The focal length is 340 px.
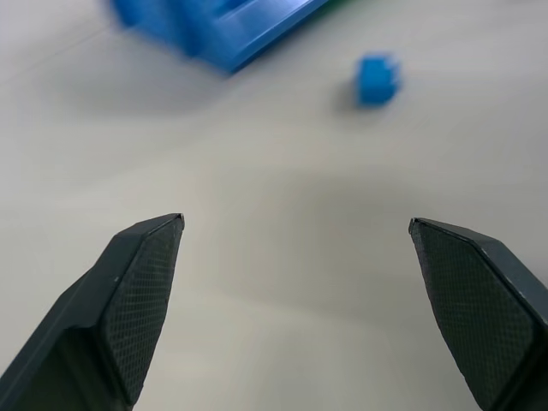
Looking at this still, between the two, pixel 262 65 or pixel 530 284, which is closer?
pixel 530 284

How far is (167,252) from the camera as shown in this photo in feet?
0.281

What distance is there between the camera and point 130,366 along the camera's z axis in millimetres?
65

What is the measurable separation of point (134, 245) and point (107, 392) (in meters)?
0.028

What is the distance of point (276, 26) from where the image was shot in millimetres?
225

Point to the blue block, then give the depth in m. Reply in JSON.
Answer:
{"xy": [376, 79], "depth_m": 0.192}

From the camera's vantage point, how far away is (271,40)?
9.05 inches

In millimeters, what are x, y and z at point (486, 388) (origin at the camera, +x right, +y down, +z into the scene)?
(42, 36, 66)

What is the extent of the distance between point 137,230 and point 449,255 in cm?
7.4

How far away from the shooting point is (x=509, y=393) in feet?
0.202

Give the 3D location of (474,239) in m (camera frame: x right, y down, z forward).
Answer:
(0.044, 0.007, 0.074)

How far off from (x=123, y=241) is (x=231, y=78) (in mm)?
186

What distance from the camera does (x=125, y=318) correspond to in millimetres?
64

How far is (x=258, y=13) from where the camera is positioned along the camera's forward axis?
0.220 m

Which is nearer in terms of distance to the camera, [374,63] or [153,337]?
[153,337]

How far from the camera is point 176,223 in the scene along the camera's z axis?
0.094m

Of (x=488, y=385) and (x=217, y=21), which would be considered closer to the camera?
(x=488, y=385)

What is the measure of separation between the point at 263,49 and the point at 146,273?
213 millimetres
